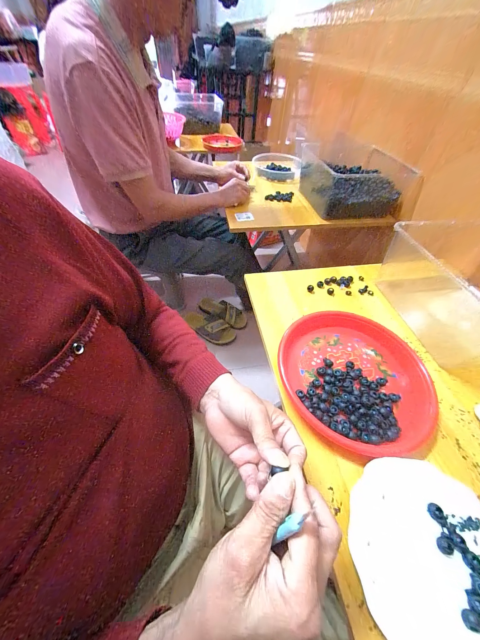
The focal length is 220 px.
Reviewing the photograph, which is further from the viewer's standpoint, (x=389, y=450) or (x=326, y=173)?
(x=326, y=173)

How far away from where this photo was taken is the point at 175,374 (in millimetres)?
328

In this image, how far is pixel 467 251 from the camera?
588 mm

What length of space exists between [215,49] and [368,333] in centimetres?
240.2

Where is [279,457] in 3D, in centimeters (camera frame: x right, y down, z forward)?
(3.7, 12.7, 20.6)

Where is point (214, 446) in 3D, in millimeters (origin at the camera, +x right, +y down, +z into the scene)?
(-42, 205, 363)

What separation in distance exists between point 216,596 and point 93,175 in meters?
0.810

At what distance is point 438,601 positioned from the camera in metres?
0.239

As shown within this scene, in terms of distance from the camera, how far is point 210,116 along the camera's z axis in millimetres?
1424

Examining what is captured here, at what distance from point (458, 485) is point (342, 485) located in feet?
0.473

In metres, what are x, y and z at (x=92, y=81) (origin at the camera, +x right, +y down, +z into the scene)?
(-0.283, -0.458, 0.431)

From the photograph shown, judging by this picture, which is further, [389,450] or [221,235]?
[221,235]

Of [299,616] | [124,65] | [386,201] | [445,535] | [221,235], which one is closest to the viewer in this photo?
[299,616]

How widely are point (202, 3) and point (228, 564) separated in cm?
291.3

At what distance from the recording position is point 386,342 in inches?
16.97

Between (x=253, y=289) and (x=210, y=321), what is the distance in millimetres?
498

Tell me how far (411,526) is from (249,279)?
50.3cm

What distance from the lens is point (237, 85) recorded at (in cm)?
176.7

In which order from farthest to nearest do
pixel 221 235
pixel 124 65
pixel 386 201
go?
pixel 221 235 → pixel 386 201 → pixel 124 65

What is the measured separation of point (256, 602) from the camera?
0.143 meters

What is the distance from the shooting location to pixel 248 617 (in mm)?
140

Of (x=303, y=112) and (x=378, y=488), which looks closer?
(x=378, y=488)

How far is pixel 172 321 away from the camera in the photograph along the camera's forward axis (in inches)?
14.63
